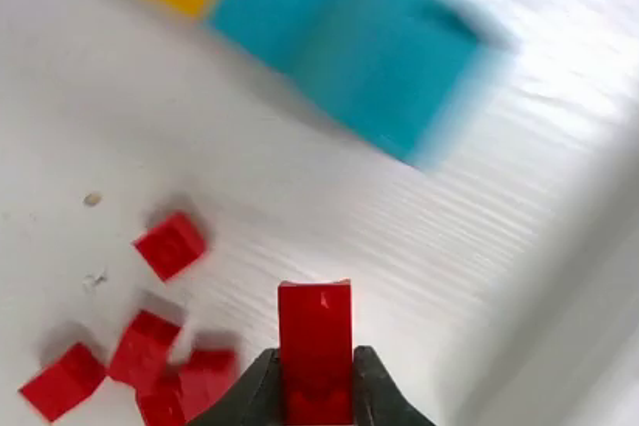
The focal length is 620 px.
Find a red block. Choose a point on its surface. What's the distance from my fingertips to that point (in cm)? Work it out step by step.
Where the fingertips would meet: at (321, 361), depth ≈ 14.9 cm
Red block: at (72, 378), depth ≈ 19.1 cm
Forward = object depth − fingertip depth = 19.1 − 14.9 = 4.2 cm
Right of the fingertips ≈ -7.9 cm
Down from the fingertips ≈ 1.1 cm
Total distance = √(forward² + right² + down²) = √(4.2² + (-7.9)² + 1.1²) = 9.0 cm
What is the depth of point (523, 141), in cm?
17.5
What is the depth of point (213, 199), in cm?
18.3
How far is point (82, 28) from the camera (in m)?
0.166
